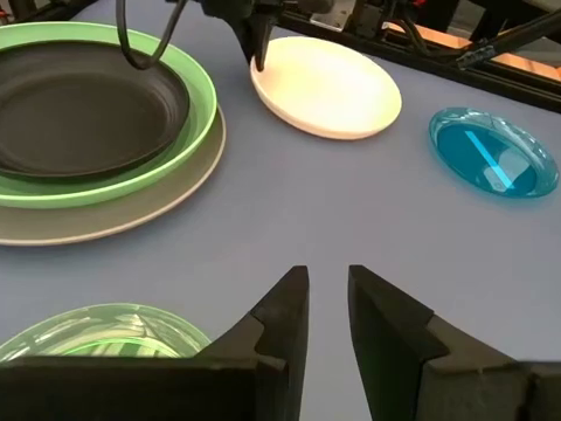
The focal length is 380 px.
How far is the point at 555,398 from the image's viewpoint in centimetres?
3.5

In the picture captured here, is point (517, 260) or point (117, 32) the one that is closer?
point (517, 260)

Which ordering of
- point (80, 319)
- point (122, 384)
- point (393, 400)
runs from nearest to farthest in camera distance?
point (122, 384)
point (393, 400)
point (80, 319)

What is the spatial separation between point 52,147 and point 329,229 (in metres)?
0.24

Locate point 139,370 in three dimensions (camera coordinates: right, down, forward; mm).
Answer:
(-13, 15, 35)

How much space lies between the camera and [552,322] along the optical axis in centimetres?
30.6

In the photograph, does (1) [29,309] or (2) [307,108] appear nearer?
(1) [29,309]

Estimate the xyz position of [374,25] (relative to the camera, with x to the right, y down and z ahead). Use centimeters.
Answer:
(13.6, -26.8, 54.2)

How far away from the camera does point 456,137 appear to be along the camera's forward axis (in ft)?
1.49

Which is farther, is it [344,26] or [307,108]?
[344,26]

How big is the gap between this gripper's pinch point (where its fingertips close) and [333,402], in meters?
0.16

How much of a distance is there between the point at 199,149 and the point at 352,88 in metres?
0.24

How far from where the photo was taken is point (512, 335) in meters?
0.29

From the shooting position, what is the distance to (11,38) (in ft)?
1.22

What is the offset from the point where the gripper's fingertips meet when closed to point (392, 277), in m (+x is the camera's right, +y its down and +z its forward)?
(0.078, 0.035, 0.198)

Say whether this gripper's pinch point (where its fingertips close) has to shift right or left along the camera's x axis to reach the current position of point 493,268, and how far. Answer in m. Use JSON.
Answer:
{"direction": "right", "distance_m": 0.179}

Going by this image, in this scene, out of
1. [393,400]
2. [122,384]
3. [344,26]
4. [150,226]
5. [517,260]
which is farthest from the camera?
[344,26]

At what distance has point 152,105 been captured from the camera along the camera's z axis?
1.221 feet

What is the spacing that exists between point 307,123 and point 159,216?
0.19 m

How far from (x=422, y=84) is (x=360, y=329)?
51.8 centimetres

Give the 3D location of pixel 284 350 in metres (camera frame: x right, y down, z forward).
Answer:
(0.001, 0.022, 0.060)

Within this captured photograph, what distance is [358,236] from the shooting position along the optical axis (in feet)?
1.08

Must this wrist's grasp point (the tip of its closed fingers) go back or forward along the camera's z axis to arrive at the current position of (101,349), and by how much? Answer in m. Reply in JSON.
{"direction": "forward", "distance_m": 0.120}

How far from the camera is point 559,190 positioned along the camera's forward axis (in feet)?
1.40

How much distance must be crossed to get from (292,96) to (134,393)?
43.9 centimetres

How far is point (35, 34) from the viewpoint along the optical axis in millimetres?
381

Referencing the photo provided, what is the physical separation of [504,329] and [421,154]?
8.05 inches
